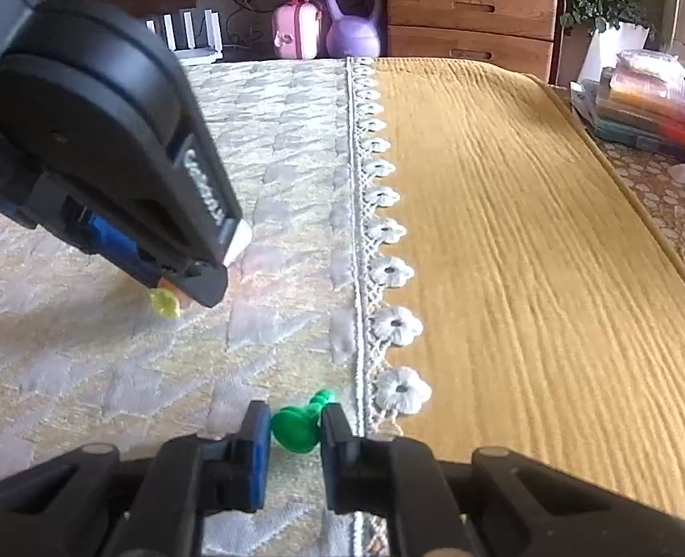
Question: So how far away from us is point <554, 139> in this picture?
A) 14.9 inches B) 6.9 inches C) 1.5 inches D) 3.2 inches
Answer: A

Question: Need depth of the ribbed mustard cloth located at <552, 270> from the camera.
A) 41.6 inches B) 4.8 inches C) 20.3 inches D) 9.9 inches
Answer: D

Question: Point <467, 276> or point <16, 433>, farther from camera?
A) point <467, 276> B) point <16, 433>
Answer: A

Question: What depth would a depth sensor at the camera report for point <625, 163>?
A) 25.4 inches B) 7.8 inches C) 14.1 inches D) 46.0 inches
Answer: C

